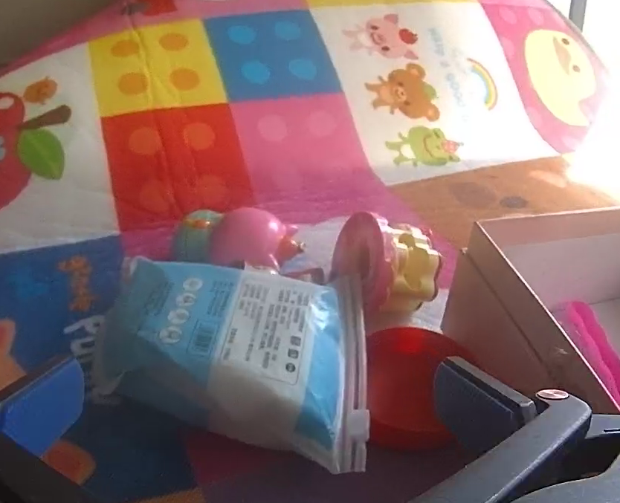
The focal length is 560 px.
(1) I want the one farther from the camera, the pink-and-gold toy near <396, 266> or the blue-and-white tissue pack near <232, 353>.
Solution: The pink-and-gold toy is the farther one.
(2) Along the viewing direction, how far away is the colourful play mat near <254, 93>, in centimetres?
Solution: Estimated at 42.5 cm.
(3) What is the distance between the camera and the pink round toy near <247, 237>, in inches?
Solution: 11.8 in, roughly.
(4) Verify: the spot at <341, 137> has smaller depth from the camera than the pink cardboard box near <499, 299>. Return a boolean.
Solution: False
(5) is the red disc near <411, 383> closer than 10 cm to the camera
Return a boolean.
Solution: False
